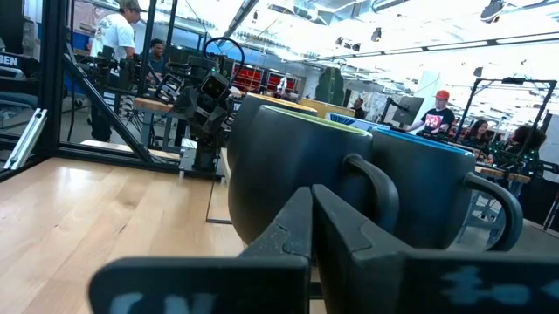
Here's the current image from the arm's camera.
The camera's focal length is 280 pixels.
Identify whichever of the surface at (196, 73) and the surface at (507, 137) lies farther from the camera.
=> My answer is the surface at (507, 137).
How far does the camera sit from the surface at (17, 248)? Round it.
=> It's roughly 1 ft from the lens.
Is the surface at (431, 72) further back in the scene than the green-lined mug seen at (288, 166)?
=> yes
What's nearer the camera in this picture, the surface at (515, 131) or the surface at (399, 64)?
=> That would be the surface at (515, 131).
Please tell me the depth of the surface at (296, 13) as seen from the camera. Round it.
=> Roughly 17 ft from the viewpoint.
Give an estimate of the distance between the surface at (515, 131) and the surface at (17, 248). Round it.
=> 14 ft or so.
What is the distance between the green-lined mug seen at (288, 166) and the surface at (507, 137), measured point to point? Round it.
=> About 14 ft, straight-line.
